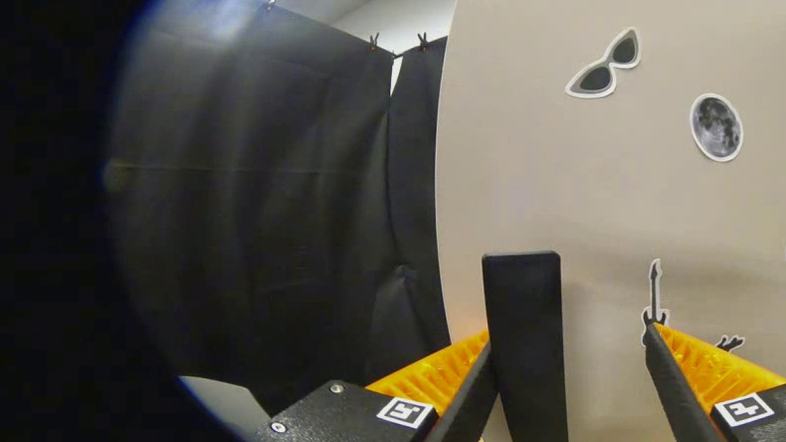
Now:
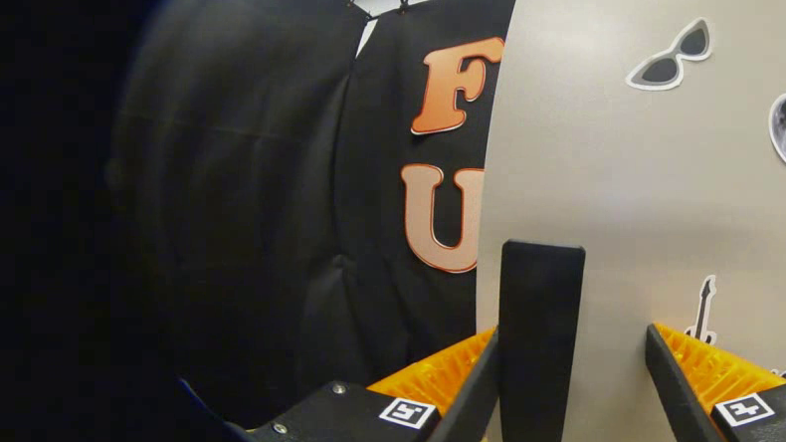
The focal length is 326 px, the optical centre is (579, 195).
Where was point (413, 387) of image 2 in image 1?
on the gripper
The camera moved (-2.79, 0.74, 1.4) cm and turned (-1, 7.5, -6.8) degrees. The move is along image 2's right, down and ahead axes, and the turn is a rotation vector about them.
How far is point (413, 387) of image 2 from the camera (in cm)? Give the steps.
Match in image 1: it moves with the camera, so can't triangulate
Depth by eye ≈ 8.1 cm
